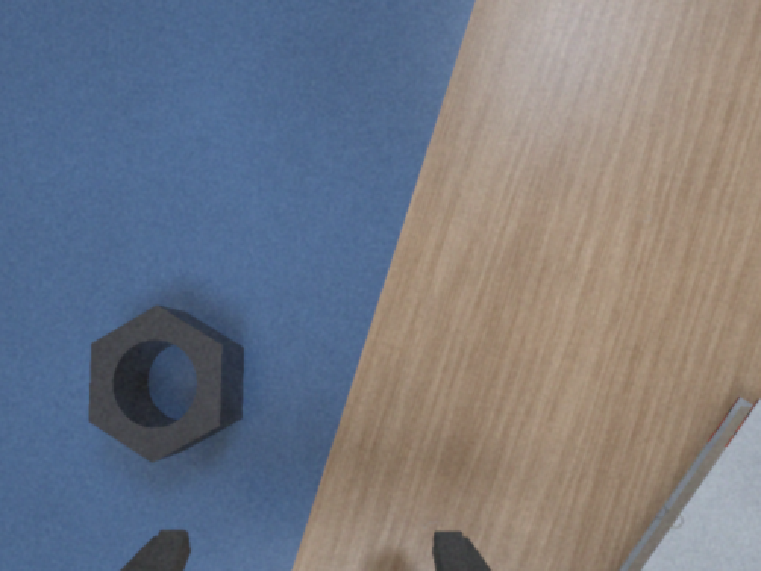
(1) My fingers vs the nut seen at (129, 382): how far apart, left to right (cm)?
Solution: 5.7 cm to the left
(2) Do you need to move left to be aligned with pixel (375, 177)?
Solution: No
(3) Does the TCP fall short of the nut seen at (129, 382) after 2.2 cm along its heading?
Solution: Yes
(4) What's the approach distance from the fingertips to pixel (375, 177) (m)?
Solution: 0.069 m
